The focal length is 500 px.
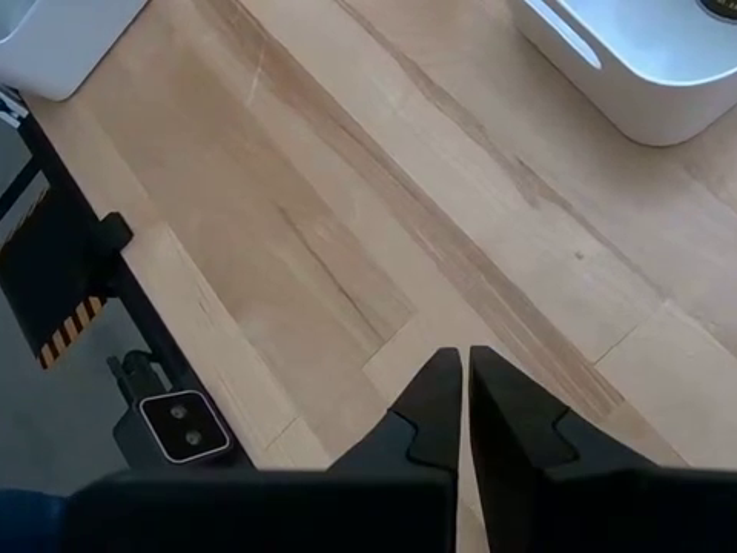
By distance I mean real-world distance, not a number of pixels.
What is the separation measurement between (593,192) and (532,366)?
0.091m

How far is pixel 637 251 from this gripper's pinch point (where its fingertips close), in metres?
0.163

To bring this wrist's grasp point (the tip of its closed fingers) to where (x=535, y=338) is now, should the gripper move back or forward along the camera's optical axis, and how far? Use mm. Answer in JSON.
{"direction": "forward", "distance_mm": 134}

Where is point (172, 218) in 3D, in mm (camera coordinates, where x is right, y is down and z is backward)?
(-133, -39, -355)

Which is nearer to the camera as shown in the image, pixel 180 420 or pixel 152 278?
pixel 180 420

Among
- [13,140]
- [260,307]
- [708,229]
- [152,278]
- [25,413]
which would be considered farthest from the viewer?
[13,140]

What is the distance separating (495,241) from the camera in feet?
0.839

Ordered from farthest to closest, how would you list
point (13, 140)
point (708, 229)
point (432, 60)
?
point (13, 140), point (432, 60), point (708, 229)

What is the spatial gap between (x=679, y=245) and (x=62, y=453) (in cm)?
178.3

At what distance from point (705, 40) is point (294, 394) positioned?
0.922 feet

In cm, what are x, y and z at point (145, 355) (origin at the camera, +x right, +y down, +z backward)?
(-14.6, 5.2, -34.1)

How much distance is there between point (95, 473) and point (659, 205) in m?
1.664

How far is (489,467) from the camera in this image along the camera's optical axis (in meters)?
0.082

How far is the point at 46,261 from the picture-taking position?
1682mm

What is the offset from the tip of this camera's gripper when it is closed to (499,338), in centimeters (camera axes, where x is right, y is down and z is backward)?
(4.6, 1.2, -14.2)

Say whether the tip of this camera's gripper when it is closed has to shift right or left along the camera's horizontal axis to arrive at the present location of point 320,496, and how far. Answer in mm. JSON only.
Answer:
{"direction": "left", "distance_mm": 24}

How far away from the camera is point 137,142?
379 millimetres

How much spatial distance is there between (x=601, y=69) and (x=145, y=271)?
1.014ft

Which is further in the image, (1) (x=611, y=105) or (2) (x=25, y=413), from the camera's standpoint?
(2) (x=25, y=413)

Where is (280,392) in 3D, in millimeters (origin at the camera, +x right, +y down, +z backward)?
(-52, 69, -301)

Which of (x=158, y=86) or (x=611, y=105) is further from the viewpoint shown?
(x=158, y=86)

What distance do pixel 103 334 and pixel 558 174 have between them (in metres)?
1.574

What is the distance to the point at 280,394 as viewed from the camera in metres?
0.300

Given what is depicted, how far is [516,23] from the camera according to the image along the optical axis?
0.259m

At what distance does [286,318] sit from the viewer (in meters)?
0.305

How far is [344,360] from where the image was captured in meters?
0.285

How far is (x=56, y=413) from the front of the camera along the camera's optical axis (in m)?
1.591
